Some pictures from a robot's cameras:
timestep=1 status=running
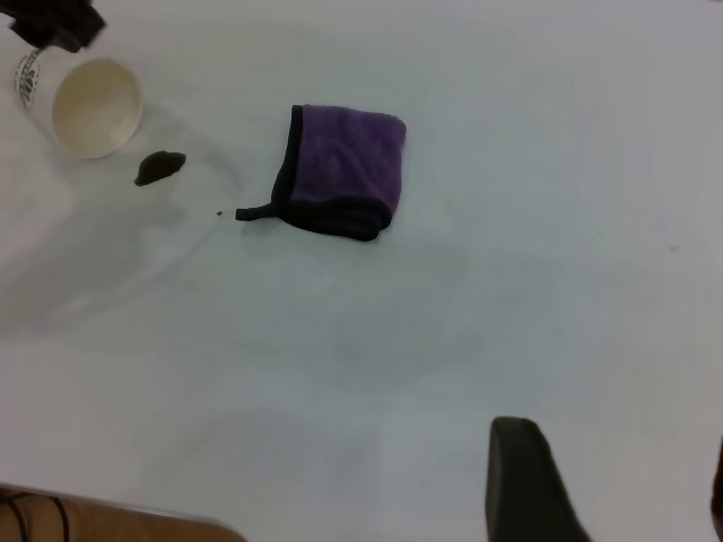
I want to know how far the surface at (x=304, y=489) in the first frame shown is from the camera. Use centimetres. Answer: I'd estimate 46.5 centimetres.
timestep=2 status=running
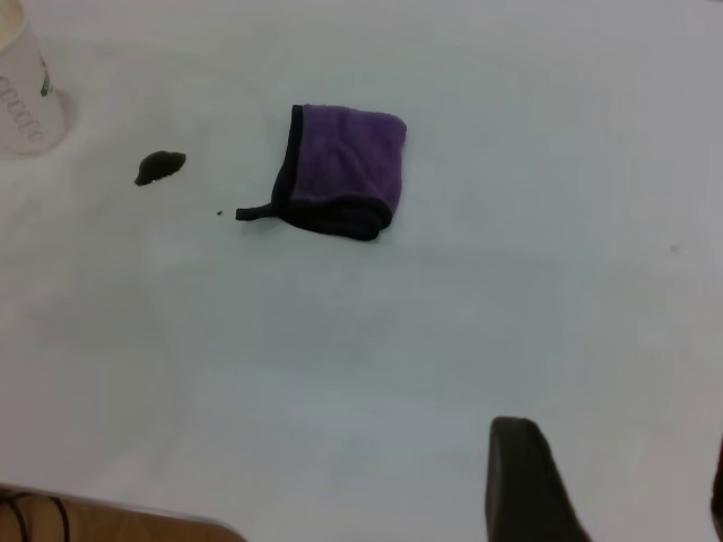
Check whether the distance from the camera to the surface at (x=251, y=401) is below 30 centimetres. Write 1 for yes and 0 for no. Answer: 0
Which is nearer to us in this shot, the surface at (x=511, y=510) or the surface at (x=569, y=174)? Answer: The surface at (x=511, y=510), I think.
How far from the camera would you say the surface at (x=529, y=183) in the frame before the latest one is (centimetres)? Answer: It's about 59.2 centimetres away.
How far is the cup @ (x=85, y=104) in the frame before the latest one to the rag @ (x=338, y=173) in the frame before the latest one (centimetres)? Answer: It's about 23.6 centimetres.
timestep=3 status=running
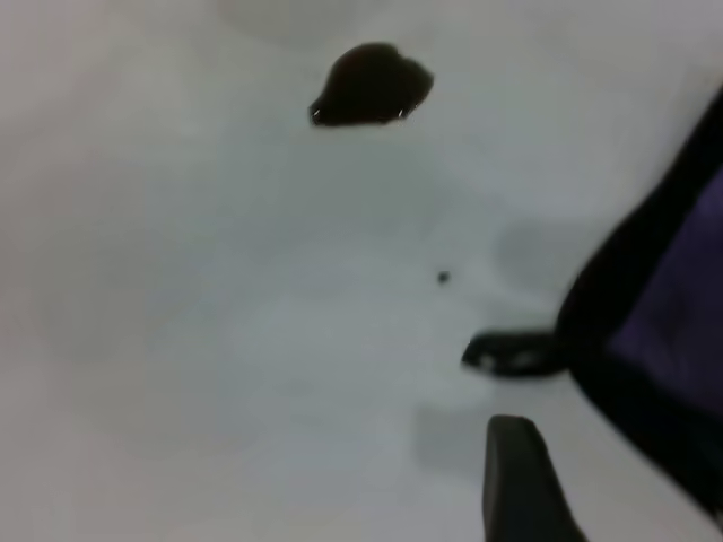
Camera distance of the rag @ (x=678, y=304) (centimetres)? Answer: Approximately 23.5 centimetres.
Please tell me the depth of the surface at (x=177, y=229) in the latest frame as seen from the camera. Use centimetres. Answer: 29.1 centimetres.
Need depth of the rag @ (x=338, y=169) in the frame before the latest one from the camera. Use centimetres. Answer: It's 58.0 centimetres away.
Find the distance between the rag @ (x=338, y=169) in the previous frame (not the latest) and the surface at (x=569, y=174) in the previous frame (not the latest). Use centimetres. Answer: 20.0 centimetres or so.
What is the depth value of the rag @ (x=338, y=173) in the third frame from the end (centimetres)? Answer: Approximately 57.8 centimetres.
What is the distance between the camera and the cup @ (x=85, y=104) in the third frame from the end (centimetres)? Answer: Close to 61.2 centimetres.
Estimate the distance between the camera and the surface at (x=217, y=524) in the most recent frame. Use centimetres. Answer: The depth is 28.1 centimetres.
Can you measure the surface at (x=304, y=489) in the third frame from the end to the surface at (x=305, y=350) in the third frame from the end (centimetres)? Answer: ~10.2 centimetres
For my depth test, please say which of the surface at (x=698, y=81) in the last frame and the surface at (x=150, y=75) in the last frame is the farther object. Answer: The surface at (x=150, y=75) in the last frame is the farther one.
